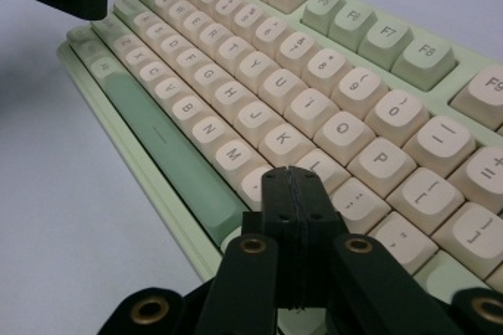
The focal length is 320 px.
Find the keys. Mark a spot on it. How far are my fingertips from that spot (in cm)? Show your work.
Where the fingertips would meet: at (285, 191), depth ~ 11.2 cm
Keys: at (359, 163), depth ~ 11.6 cm
Ahead = object depth - fingertip depth = 11.6 - 11.2 = 0.4 cm
Right of the fingertips ~ 2.7 cm
Down from the fingertips ~ -1.0 cm
Distance = sqrt(ahead**2 + right**2 + down**2) = sqrt(0.4**2 + 2.7**2 + (-1.0)**2) = 2.9 cm
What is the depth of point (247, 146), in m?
0.133
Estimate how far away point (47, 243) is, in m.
0.164
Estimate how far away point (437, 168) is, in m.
0.109
